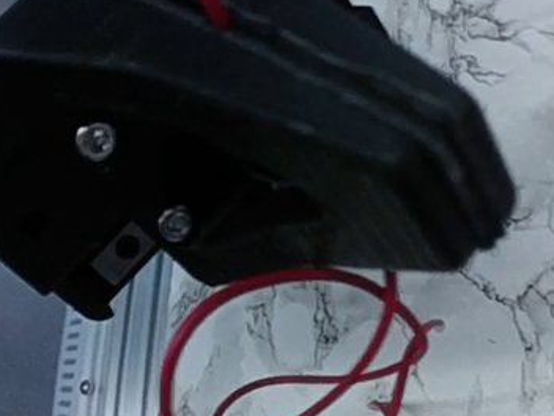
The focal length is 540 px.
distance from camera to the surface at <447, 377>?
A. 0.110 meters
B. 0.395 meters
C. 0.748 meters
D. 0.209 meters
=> D. 0.209 meters
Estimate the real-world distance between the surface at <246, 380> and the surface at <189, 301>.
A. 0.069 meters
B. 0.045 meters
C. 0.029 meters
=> A. 0.069 meters
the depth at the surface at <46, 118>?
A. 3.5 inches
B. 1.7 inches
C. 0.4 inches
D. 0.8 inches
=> A. 3.5 inches
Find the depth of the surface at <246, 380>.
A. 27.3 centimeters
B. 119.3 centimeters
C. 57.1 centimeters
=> A. 27.3 centimeters
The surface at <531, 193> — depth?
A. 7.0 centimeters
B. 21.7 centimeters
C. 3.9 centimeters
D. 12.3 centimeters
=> B. 21.7 centimeters
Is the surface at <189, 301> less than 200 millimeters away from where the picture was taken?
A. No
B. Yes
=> A. No
